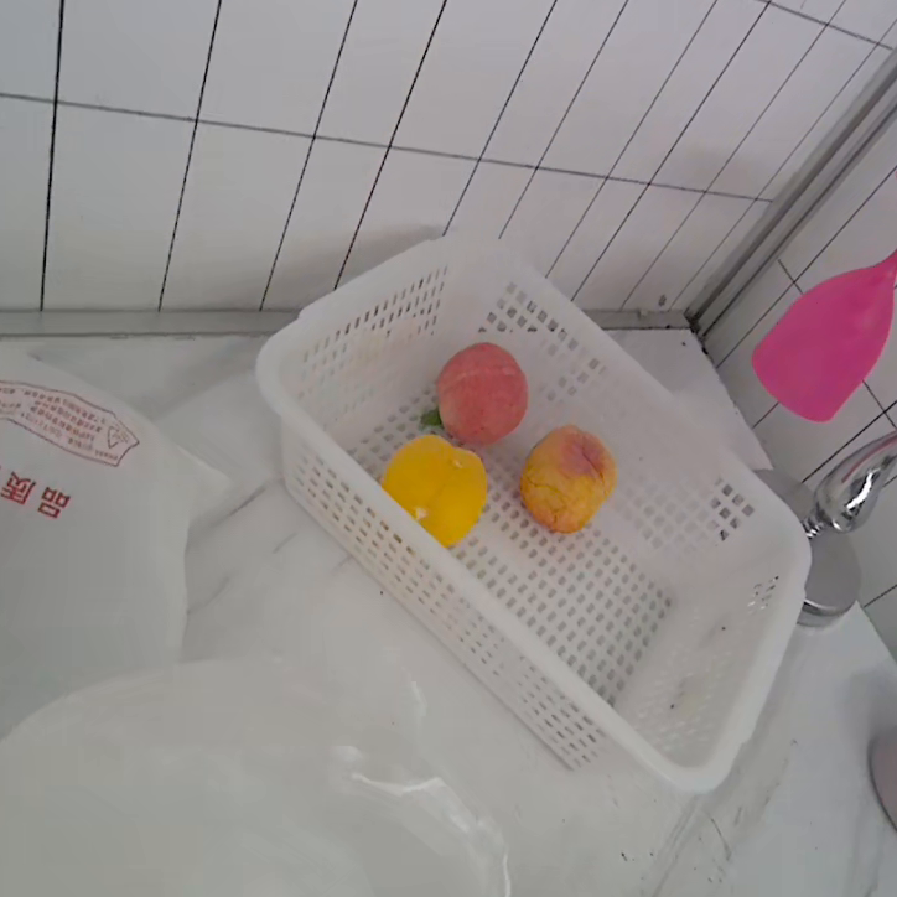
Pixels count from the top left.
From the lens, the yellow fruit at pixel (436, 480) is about 54 centimeters away.
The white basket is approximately 35 centimeters in width.
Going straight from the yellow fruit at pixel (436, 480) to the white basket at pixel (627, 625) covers 19 centimeters.
